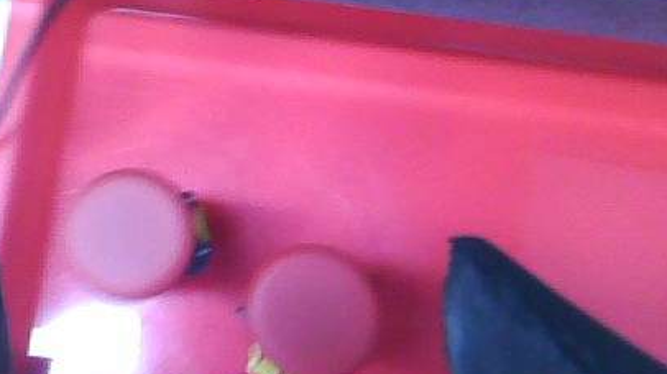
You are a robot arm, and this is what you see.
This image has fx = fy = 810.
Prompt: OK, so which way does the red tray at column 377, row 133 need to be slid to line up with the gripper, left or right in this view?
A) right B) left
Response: B

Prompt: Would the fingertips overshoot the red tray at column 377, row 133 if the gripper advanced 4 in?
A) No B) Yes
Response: A

